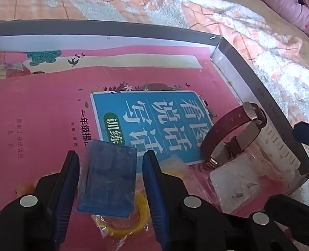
Between the small blue packet seen at (107, 182) and point (59, 190), the one that lies farther from the camera is the small blue packet seen at (107, 182).
Point (155, 101) has a depth from the camera of 22.8 centimetres.
Measured from the camera, the farther of point (198, 220) and point (41, 97) is point (41, 97).
The picture puts point (19, 2) at a depth of 26.6 centimetres.
